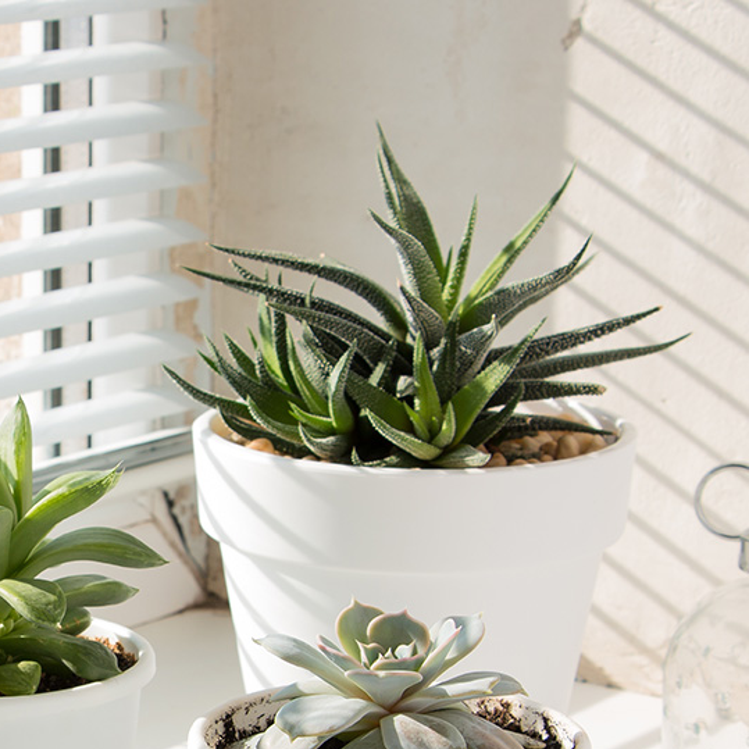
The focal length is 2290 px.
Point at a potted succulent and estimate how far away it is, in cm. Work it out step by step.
Pixel: (412, 446)
Endpoints: (199, 271), (591, 592)
Size in pixels = sqrt((591 - 199)^2 + (592 - 271)^2) = 507 px
Actual size ≈ 17.7 cm
Depth = focal length * actual size / size in pixels = 2290 * 17.7 / 507 = 79.9 cm
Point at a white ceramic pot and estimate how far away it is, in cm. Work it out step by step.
Pixel: (414, 549)
Endpoints: (206, 528), (598, 557)
Size in pixels = sqrt((598 - 206)^2 + (557 - 528)^2) = 393 px
Actual size ≈ 13.6 cm
Depth = focal length * actual size / size in pixels = 2290 * 13.6 / 393 = 79.2 cm
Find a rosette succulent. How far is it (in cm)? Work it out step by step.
Pixel: (405, 346)
Endpoints: (171, 371), (680, 338)
Size in pixels = sqrt((680 - 171)^2 + (371 - 338)^2) = 510 px
Actual size ≈ 18.0 cm
Depth = focal length * actual size / size in pixels = 2290 * 18.0 / 510 = 80.8 cm
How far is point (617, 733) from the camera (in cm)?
94.0
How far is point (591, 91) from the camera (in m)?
0.954
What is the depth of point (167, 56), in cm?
100.9
